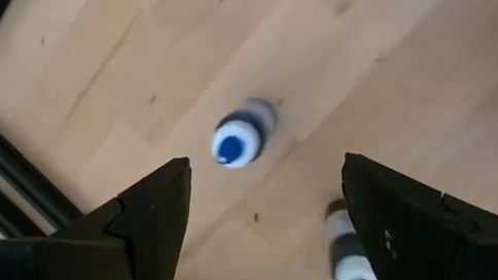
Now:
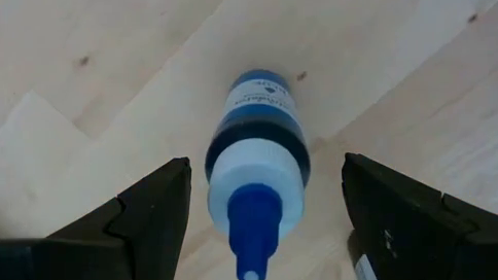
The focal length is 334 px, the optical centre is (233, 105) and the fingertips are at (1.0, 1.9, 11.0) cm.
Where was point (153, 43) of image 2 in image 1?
[193, 86]
